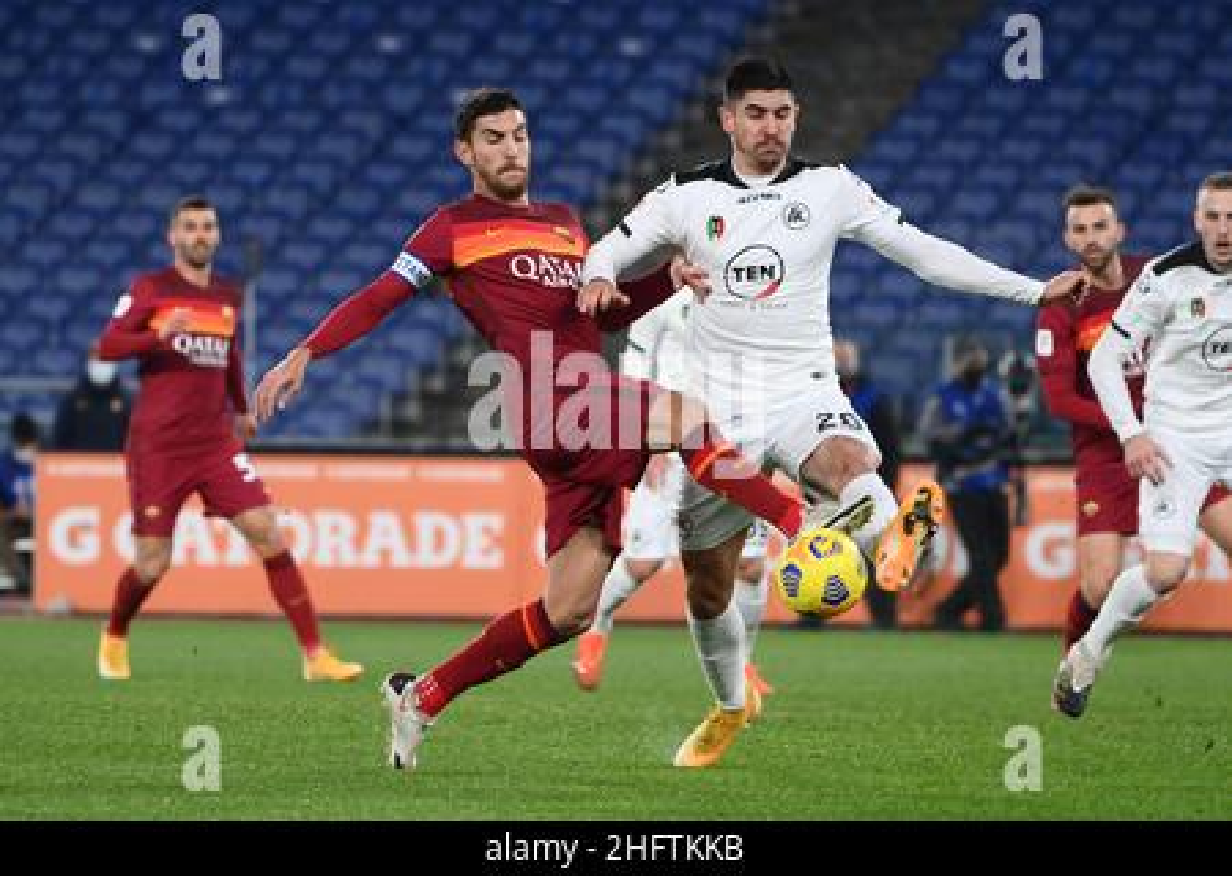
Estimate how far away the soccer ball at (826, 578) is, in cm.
1570.3
